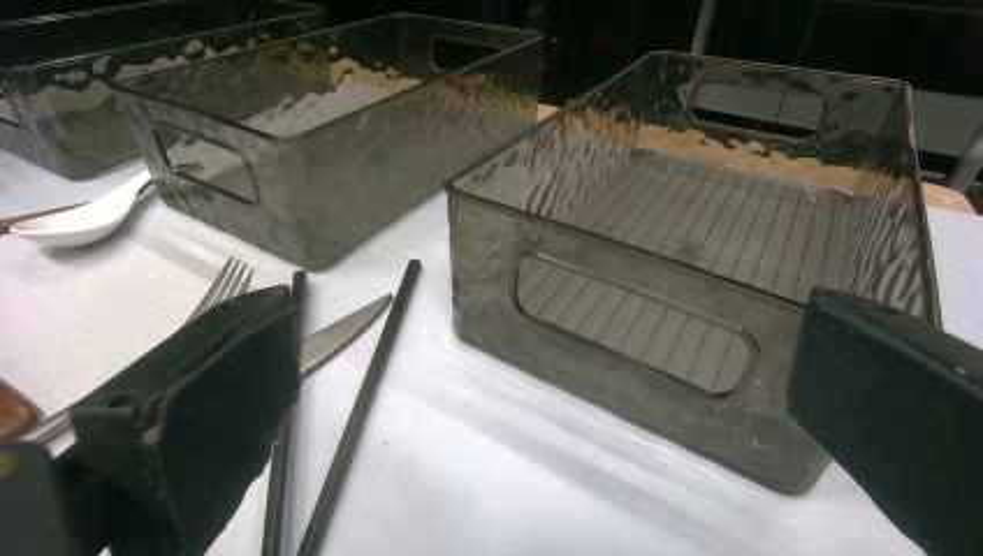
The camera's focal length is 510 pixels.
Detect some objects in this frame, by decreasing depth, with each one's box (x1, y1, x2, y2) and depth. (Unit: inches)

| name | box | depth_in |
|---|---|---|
| gray translucent plastic bin | [0, 0, 325, 178] | 12.9 |
| white spoon | [9, 169, 151, 248] | 11.5 |
| silver fork | [21, 257, 253, 445] | 9.3 |
| gray translucent plastic bin | [116, 14, 540, 271] | 9.0 |
| silver knife | [299, 294, 392, 380] | 8.8 |
| black chopstick | [262, 271, 306, 556] | 6.4 |
| gray translucent plastic bin | [447, 53, 937, 493] | 5.5 |

